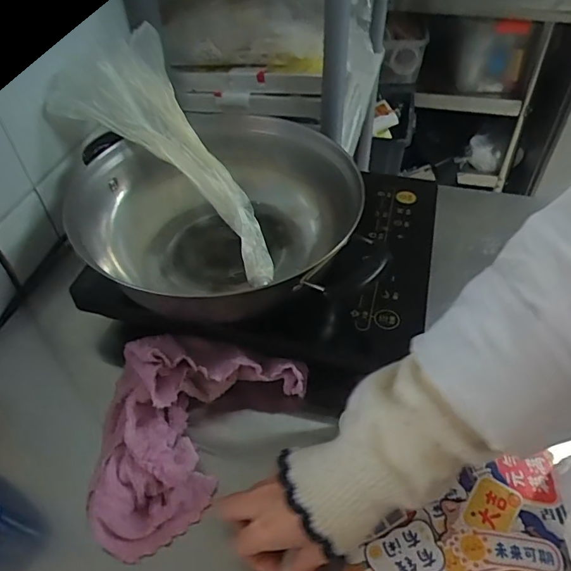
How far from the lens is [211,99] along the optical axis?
78.4 centimetres

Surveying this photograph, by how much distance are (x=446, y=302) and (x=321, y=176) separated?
205 millimetres

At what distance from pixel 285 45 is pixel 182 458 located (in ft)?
2.011

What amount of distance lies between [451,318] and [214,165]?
0.315m

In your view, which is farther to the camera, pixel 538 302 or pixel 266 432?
pixel 266 432

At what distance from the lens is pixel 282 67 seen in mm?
758

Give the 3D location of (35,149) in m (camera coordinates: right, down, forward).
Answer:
(-0.282, -0.153, 0.552)

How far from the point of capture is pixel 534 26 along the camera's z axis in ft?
4.794

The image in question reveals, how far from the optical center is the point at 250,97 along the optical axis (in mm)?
764

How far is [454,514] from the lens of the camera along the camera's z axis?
39.0 cm

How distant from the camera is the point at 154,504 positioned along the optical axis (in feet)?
1.293

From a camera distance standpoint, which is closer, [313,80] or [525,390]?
[525,390]

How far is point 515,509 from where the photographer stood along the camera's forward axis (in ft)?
1.282

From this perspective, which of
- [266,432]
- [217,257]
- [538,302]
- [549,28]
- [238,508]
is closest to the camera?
[538,302]

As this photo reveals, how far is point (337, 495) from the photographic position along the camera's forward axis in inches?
12.08

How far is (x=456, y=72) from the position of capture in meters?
1.624

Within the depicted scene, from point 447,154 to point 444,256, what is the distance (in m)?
1.554

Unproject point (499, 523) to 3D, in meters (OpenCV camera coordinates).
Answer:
(0.168, 0.187, 0.384)

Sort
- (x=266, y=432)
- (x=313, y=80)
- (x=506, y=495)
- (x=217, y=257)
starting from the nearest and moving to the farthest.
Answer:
(x=506, y=495) → (x=217, y=257) → (x=266, y=432) → (x=313, y=80)

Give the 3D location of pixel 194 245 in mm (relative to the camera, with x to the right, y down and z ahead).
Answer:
(-100, -43, 535)

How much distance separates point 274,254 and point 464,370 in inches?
10.34

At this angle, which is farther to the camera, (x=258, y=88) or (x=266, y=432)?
(x=258, y=88)

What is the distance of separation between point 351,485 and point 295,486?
0.040 m
